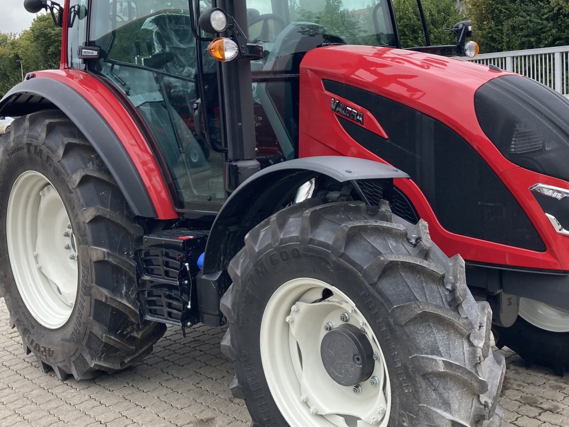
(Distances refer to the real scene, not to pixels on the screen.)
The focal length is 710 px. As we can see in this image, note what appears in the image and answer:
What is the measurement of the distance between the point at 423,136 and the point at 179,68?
4.39 feet

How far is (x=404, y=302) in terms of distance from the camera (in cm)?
230

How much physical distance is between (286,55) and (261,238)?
3.42 ft

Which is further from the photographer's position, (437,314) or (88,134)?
(88,134)

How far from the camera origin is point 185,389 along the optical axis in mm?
3723

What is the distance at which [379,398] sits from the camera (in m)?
2.56

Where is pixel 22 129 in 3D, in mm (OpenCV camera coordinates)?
(-1446, -468, 3943)

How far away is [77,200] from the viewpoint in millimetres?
3535

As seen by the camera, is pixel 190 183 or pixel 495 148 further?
pixel 190 183

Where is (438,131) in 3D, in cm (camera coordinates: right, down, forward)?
(61, -33, 277)

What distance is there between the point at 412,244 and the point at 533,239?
0.56 m

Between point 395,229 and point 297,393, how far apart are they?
31.6 inches

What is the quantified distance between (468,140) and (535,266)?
0.54 m

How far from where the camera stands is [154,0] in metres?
3.54

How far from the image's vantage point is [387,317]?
91.5 inches

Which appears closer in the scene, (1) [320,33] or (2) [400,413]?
(2) [400,413]

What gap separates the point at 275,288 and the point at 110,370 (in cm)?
151

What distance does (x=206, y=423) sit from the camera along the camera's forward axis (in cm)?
333

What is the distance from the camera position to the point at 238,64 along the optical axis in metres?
3.05

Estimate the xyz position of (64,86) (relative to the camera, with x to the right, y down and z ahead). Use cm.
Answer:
(-118, -68, 380)

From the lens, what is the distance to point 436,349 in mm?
2259
